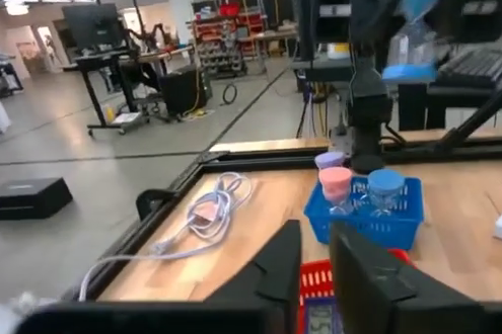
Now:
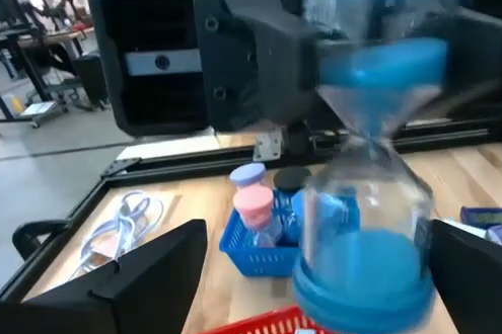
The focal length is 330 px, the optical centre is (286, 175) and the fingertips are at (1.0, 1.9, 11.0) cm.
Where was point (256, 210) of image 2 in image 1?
[335, 183]
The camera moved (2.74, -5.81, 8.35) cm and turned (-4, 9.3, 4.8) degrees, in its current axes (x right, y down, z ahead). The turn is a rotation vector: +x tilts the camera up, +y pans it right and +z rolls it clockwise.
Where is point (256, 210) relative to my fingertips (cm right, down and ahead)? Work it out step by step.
Same point in image 1: (335, 183)
Lens distortion: small
Corrected for the turn = (335, 183) rotated by (4, -9.3, -4.8) degrees = (281, 158)
Shift in y = 158 - 210 = -52 px
Pixels from centre = 158 - 175 = -17 px
Depth = (focal length * move down - pixels from centre * move ahead) / shift = (330 * (-5.81) - (-17) * 8.35) / (-52) = (-1917.3 - (-141.95)) / (-52) = -1775.35 / (-52) = 34.1 cm
Right of the camera = (x - centre x) * depth / focal length = (256 - 286) * 34.1 / 330 = -3.1 cm
Down from the camera = (y - centre y) * depth / focal length = (210 - 175) * 34.1 / 330 = 3.6 cm
Offset = (right, down, depth) - fingertips = (-3.1, 3.6, 34.1) - (1.0, 1.9, 11.0) = (-4.1, 1.7, 23.1) cm
Is that point where the fingertips would close? no
